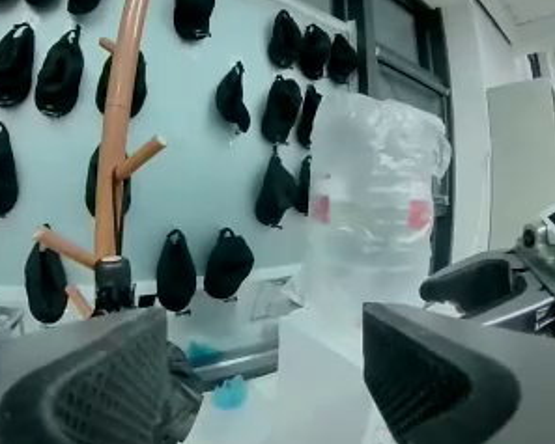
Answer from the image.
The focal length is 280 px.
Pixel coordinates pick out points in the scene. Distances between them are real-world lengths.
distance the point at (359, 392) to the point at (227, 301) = 73.6 centimetres
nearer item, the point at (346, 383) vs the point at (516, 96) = The point at (346, 383)
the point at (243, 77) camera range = 96.8 centimetres
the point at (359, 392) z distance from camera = 47.1 centimetres
